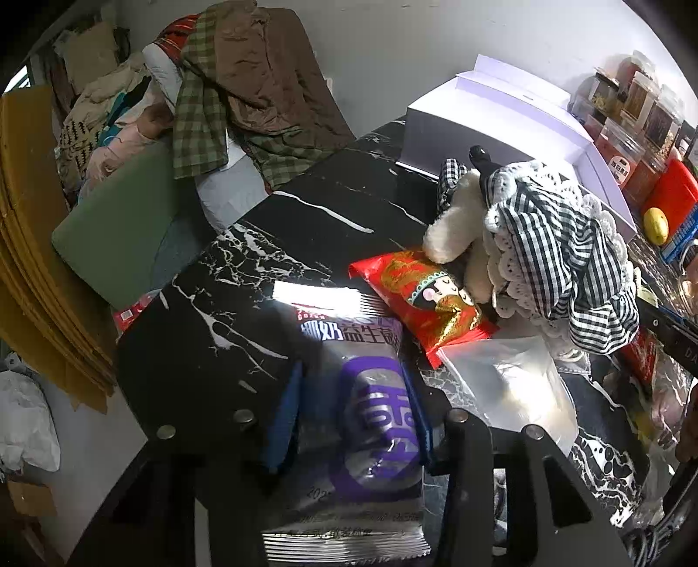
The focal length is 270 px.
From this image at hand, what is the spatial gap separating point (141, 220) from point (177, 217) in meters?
0.13

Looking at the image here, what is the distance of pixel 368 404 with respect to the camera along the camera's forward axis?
0.258 feet

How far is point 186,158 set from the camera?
44.8 centimetres

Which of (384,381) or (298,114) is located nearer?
(384,381)

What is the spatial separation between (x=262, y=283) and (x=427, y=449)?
0.411ft

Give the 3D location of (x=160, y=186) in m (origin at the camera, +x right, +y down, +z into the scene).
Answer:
(-0.577, -0.333, 0.627)

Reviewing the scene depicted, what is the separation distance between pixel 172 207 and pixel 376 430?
909mm

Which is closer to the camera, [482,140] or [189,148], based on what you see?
[482,140]

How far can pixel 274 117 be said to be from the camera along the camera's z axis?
0.56 m

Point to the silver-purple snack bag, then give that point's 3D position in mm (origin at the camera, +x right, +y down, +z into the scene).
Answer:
[371, 419], at (7, 38, 75)

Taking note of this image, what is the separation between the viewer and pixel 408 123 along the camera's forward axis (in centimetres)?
17.9

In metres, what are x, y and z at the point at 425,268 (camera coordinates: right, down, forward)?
(0.037, -0.012, 0.124)

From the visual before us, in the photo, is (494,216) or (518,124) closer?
(494,216)

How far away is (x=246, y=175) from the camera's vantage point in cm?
59.5

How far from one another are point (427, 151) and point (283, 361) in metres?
0.19

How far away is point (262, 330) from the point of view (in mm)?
139

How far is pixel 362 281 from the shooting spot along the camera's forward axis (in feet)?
0.51

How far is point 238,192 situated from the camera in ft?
1.87
